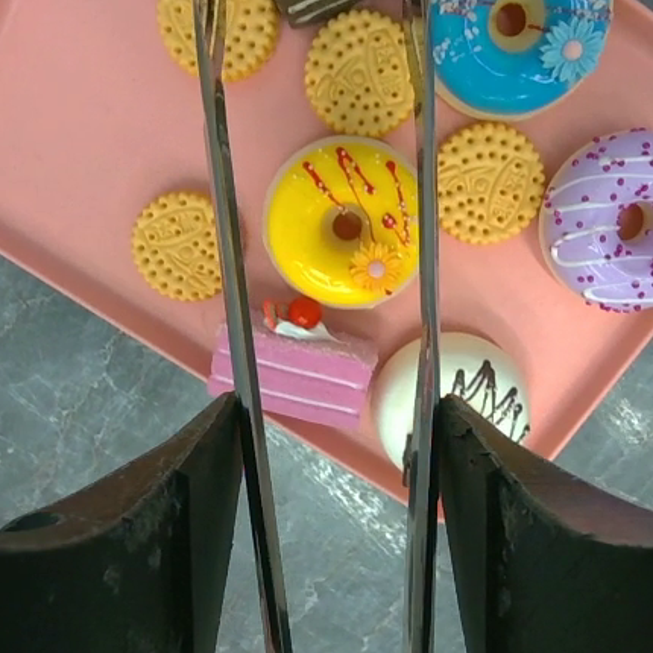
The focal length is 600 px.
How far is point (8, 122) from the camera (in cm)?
25.5
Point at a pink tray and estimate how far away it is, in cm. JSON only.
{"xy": [64, 123], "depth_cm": 25.4}
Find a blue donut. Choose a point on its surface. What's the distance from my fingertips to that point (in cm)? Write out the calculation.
Where the fingertips would meet: at (338, 409), depth ≈ 14.9 cm
Blue donut: at (520, 37), depth ≈ 20.3 cm
Forward = object depth − fingertip depth = 20.3 − 14.9 = 5.4 cm
Right of the fingertips ≈ 6.2 cm
Down from the fingertips ≈ -12.1 cm
Distance = √(forward² + right² + down²) = √(5.4² + 6.2² + (-12.1)²) = 14.6 cm
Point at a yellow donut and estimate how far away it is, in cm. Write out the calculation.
Location: (340, 207)
Edges: (340, 137), (340, 307)
Apparent size = 307 − 137 = 170 px
Physical size ≈ 6.5 cm
Depth = focal length × physical size / apparent size = 600 × 6.5 / 170 = 22.9 cm
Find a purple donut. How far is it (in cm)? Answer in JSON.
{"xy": [634, 227], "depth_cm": 23.5}
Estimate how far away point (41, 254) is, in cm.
26.7
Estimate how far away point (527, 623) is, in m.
0.08
